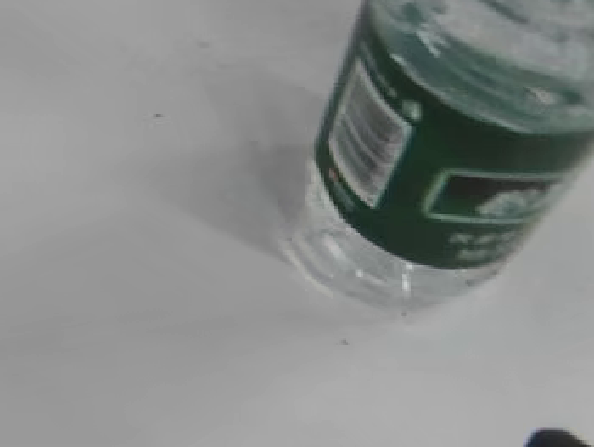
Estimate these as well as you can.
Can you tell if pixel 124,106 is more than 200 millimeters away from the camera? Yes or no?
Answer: yes
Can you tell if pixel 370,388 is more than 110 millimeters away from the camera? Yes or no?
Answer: yes
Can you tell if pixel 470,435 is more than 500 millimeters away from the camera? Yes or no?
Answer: no
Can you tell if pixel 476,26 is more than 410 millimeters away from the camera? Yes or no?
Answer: no
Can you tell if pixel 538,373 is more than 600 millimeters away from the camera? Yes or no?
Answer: no
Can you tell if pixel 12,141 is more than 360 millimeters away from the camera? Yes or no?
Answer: no
